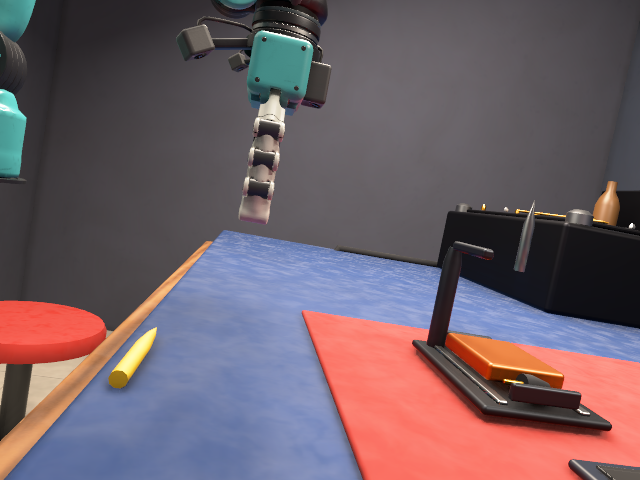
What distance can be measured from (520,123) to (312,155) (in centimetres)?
133.5

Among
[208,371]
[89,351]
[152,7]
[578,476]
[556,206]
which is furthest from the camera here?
[556,206]

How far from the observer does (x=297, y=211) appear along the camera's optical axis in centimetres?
296.8

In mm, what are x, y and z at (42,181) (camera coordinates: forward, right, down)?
(2769, -1565, -330)

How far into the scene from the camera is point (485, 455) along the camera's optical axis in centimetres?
39.5

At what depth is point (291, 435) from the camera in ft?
1.262

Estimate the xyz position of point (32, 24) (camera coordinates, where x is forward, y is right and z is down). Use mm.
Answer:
(2409, -1410, -1057)

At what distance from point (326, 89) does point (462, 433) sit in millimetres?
331

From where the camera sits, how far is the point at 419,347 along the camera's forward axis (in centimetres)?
64.9

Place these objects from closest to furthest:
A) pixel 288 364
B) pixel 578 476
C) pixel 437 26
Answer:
1. pixel 578 476
2. pixel 288 364
3. pixel 437 26

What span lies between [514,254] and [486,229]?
232mm

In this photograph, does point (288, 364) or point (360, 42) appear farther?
point (360, 42)

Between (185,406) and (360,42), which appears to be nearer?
(185,406)

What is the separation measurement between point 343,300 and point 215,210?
80.71 inches

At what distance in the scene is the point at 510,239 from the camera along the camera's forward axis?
5.266 ft

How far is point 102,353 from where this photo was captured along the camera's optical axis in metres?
0.636

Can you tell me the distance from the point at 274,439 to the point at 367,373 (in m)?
0.190

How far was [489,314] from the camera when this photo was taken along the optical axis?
1.161m

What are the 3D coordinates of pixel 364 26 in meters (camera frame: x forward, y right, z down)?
(2.912, 0.264, -1.266)

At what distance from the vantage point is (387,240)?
305.6 cm

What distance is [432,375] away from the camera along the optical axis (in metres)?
0.580

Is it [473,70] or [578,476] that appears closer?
[578,476]

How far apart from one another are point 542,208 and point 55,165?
296.1 cm
